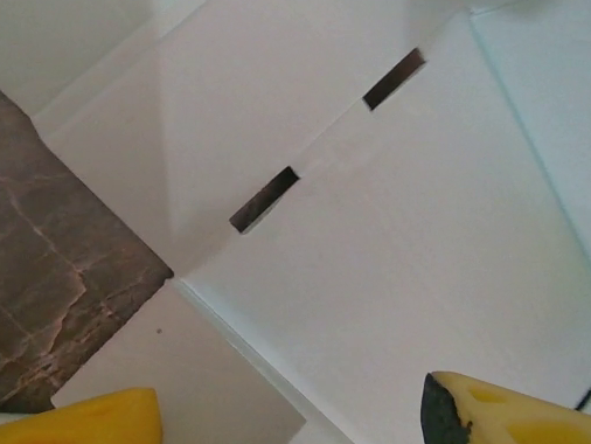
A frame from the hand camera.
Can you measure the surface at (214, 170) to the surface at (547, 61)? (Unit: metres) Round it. They're about 0.09 m apart.
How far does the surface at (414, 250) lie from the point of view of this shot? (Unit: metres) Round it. Somewhere near 0.13 m.
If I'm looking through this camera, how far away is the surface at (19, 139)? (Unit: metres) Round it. It's about 0.09 m away.
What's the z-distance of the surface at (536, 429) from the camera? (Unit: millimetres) I'd estimate 71 mm.
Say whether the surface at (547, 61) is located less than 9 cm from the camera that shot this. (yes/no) no
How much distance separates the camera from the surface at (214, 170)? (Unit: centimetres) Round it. About 11 cm from the camera.
